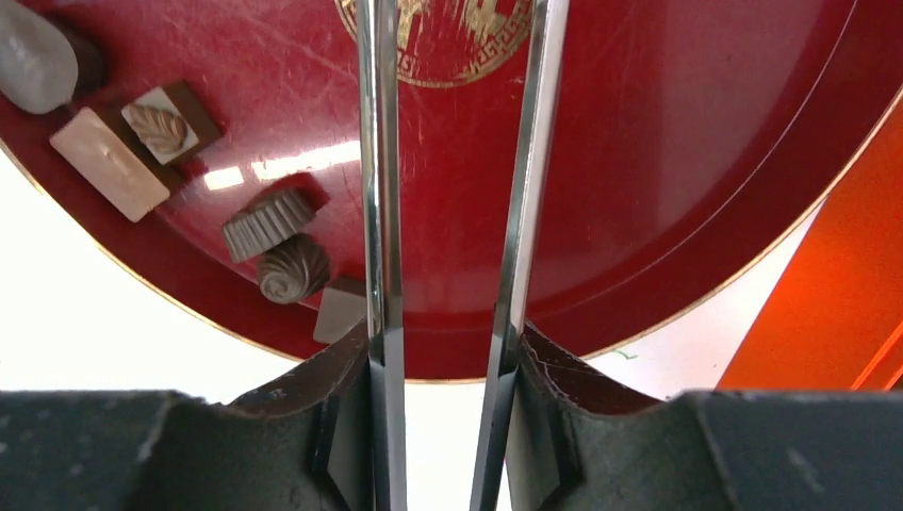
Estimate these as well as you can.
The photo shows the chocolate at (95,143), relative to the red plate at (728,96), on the left.
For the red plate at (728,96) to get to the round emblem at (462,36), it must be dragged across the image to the left.
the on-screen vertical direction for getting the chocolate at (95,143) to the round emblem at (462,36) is up
